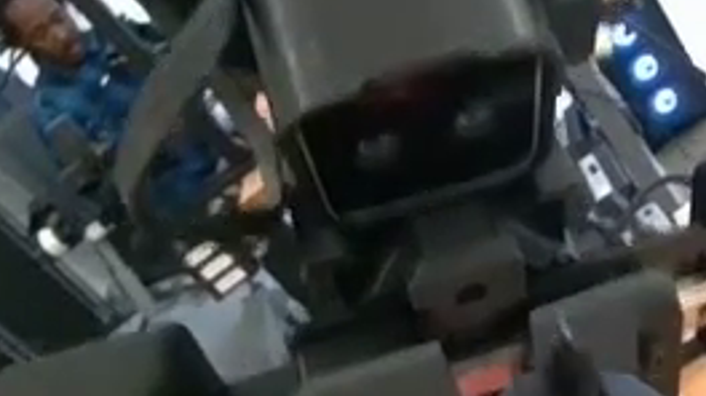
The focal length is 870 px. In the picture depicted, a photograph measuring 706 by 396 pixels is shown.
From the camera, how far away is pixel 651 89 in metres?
2.249

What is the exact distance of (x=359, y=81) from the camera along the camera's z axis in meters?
0.144

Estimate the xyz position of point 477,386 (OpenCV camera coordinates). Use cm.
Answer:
(2.4, 3.7, 16.8)

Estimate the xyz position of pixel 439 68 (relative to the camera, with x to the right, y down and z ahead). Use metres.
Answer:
(0.015, -0.021, 0.143)

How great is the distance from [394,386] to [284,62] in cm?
5.8

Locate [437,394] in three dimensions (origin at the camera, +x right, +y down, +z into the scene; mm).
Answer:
(15, 35, 154)

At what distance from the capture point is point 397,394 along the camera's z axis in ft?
0.502

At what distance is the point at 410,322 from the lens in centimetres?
17.2

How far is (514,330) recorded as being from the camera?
0.172 m

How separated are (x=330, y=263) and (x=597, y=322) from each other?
0.053 m

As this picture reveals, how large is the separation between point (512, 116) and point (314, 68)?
0.036 meters

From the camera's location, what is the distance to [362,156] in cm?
15.9

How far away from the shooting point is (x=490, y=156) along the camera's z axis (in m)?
0.165

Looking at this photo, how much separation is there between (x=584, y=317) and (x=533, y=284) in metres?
0.018

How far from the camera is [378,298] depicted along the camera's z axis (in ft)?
0.567

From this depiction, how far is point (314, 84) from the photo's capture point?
14.6 cm
